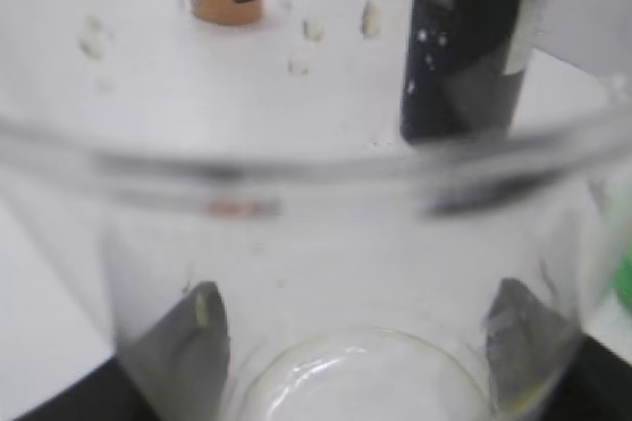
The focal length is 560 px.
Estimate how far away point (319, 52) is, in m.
0.36
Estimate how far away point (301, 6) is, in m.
0.41
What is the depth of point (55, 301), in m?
0.19
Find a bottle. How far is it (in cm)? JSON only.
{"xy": [474, 15], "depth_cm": 23.2}
